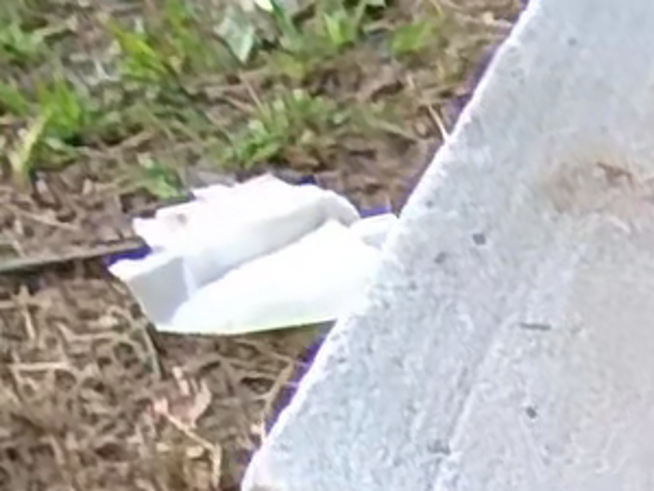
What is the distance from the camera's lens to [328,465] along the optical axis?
53.0 cm

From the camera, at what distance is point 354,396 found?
0.553m

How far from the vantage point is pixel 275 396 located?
0.670 m

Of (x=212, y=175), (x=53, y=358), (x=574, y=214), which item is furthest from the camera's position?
(x=212, y=175)

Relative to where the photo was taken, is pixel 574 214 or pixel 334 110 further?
pixel 334 110

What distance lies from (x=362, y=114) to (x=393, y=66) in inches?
1.68

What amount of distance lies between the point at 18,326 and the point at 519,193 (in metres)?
0.245

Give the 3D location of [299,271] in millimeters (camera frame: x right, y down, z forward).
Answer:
(-12, 12, 695)

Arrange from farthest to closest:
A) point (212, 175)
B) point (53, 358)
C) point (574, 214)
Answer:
point (212, 175) > point (53, 358) > point (574, 214)

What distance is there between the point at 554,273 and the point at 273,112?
24.6 centimetres

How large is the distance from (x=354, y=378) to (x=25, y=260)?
0.778ft

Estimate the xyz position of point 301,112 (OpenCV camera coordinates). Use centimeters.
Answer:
(-1.3, -7.1, 79.1)

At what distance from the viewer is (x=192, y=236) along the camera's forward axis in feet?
2.370

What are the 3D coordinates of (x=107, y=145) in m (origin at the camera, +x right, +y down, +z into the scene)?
(-0.115, -0.053, 0.799)

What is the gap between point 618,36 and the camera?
0.691m

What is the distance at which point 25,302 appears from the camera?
2.332ft

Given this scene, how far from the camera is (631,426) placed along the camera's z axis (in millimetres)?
546

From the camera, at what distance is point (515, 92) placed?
67.0cm

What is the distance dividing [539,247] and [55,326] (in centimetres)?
23.6

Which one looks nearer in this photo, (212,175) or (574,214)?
(574,214)

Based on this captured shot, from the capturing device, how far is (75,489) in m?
0.628

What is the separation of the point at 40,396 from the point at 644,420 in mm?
272
